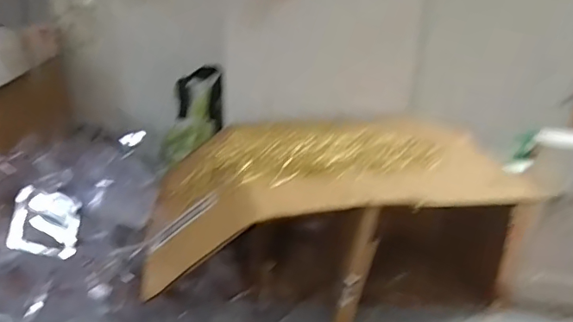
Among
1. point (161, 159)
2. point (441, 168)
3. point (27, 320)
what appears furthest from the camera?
point (161, 159)

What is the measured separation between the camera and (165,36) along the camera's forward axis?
1089 millimetres

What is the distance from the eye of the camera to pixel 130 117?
3.645 ft

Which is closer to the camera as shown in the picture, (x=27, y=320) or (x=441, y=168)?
(x=27, y=320)

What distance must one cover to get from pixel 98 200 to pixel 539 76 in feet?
2.795

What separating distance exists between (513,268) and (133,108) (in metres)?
0.837

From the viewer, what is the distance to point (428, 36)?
930 mm

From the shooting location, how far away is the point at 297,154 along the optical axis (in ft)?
2.309

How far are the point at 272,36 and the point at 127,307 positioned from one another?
0.535 meters

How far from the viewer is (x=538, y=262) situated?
2.561ft

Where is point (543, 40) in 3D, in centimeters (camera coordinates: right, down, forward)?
(46.6, -21.7, 96.7)

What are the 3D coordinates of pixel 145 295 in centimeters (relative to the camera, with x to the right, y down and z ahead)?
(-17.6, 16.7, 56.8)

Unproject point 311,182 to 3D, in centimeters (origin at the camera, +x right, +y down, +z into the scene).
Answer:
(2.9, 3.0, 63.6)

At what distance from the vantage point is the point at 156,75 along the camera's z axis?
1114 millimetres

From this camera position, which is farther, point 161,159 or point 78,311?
point 161,159

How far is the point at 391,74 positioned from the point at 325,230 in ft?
1.036

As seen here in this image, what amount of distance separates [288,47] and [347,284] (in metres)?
0.471

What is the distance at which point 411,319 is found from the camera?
68.0 centimetres

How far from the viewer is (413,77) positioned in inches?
37.38

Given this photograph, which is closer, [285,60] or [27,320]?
[27,320]

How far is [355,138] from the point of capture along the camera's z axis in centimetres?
77.9

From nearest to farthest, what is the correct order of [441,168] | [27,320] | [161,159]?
[27,320] < [441,168] < [161,159]

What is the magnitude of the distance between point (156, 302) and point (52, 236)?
0.175m
